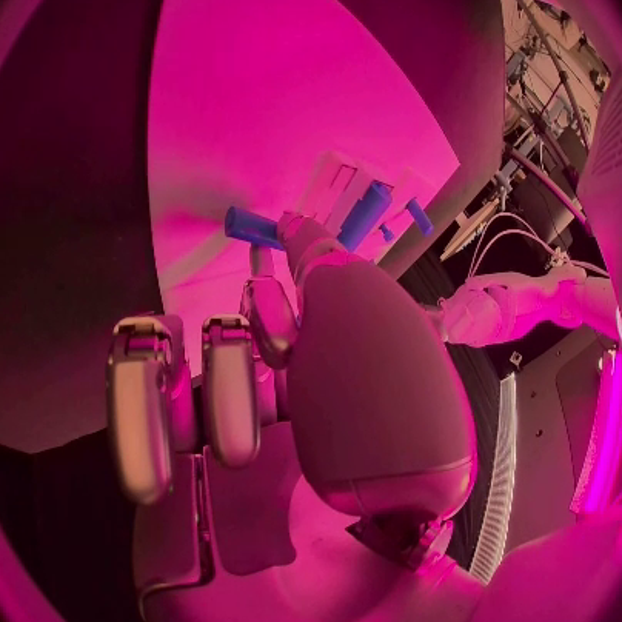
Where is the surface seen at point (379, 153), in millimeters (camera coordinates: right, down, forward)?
(59, -107, 151)

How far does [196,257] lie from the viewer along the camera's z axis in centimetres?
13.4

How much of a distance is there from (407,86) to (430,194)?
21.3cm

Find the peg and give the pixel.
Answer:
(251, 224)

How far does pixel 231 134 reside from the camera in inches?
3.31

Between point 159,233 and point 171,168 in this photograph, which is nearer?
point 171,168

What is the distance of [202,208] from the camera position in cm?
10.7

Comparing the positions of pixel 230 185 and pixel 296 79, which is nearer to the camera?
pixel 296 79

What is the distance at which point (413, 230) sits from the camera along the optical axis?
401mm

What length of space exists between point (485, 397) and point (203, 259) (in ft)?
8.815

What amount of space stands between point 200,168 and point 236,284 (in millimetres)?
108

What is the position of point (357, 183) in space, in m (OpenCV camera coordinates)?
(0.037, -0.078, 0.146)

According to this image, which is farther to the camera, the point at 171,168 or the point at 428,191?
the point at 428,191

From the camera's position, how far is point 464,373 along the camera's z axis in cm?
160.8

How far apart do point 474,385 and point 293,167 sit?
2381 mm

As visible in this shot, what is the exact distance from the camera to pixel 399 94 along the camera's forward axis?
0.110 meters

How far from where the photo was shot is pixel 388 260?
476 mm

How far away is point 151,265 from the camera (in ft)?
0.376
